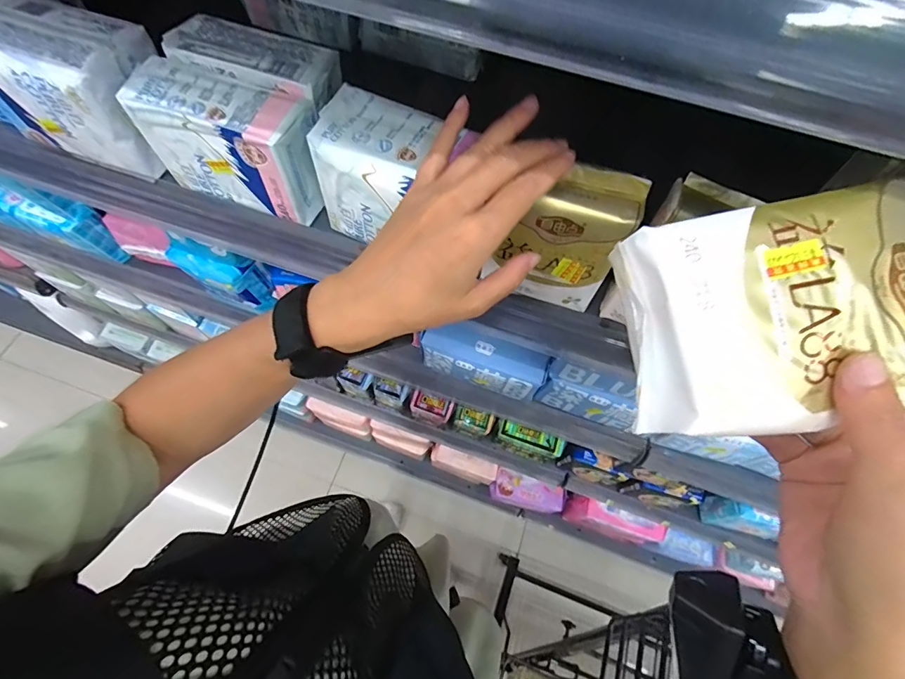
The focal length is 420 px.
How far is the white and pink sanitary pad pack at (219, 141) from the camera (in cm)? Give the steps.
Endpoints: (117, 100), (313, 166)
Actual span ≈ 16.4 cm
Span in pixels = √((313 - 117)² + (166 - 100)²) = 207 px
Distance = focal length × actual span / span in pixels = 420 × 16.4 / 207 = 33.3 cm
